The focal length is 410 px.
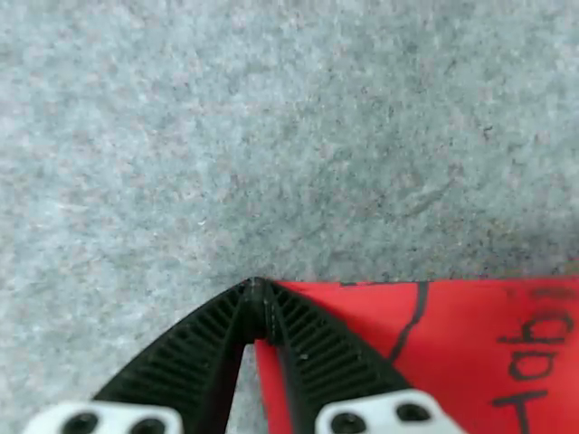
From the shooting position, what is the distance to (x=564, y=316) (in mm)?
110

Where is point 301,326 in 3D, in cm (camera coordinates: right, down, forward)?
(0.5, 2.8, 10.2)

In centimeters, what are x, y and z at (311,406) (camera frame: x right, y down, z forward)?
(0.6, 3.8, 8.1)

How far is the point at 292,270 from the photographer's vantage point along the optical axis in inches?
4.82

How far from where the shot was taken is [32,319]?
12.0 centimetres

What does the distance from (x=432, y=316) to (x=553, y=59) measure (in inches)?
3.29

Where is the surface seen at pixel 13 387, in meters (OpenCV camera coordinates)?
(-0.079, 0.051, 0.121)

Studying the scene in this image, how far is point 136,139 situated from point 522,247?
0.119 meters

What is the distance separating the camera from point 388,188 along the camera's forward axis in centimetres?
12.2

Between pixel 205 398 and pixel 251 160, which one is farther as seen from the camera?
pixel 251 160

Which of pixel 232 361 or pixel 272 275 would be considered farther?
pixel 272 275

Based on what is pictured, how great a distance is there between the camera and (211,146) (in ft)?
0.390

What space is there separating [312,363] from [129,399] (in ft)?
0.123

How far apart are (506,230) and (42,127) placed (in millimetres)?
138

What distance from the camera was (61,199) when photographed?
0.388 ft

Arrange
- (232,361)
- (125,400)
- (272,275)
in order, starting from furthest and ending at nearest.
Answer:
(272,275) → (232,361) → (125,400)

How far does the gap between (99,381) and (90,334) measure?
0.57 inches

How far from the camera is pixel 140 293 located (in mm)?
121

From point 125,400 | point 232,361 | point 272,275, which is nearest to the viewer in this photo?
point 125,400

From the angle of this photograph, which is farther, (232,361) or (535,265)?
(535,265)

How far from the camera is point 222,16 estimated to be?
0.116 m

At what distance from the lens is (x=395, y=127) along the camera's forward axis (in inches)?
4.76
